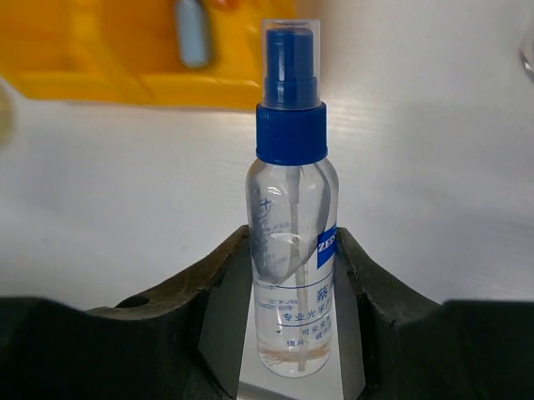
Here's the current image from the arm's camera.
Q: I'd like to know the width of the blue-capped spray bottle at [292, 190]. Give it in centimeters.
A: 3.0 cm wide.
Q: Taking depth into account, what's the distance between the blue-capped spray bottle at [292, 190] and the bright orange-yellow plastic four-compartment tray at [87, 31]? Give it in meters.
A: It comes to 0.206 m.
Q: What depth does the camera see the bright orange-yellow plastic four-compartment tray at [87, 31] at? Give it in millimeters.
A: Looks like 232 mm.
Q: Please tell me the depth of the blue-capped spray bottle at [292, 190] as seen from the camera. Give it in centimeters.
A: 11.3 cm.
